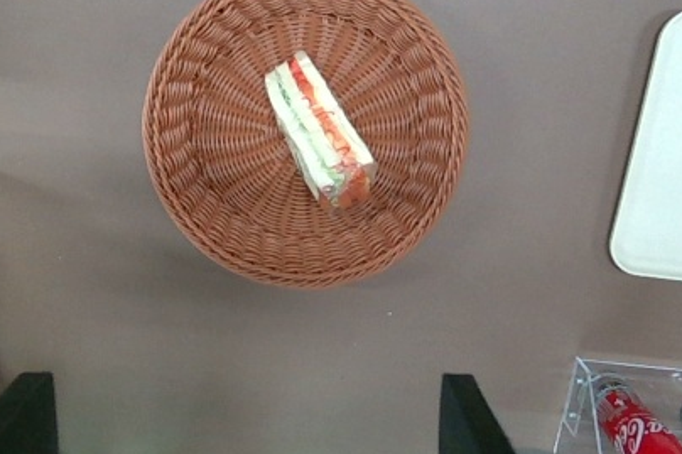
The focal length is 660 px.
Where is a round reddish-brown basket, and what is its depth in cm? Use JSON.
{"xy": [227, 181], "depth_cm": 64.5}
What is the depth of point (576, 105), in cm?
63.3
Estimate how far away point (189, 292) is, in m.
0.689
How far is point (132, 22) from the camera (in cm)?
62.8
